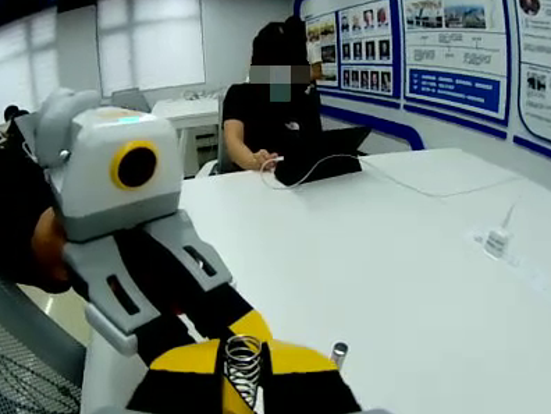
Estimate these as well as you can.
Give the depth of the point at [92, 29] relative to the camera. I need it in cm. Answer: 318.6 cm.
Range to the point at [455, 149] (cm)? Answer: 99.6 cm.
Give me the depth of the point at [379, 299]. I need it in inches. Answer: 12.8 in.
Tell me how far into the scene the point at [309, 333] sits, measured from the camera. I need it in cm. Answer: 28.3 cm.
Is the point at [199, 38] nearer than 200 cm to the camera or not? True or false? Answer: False.
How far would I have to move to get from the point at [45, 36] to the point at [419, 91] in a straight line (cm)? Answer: 511.0 cm.
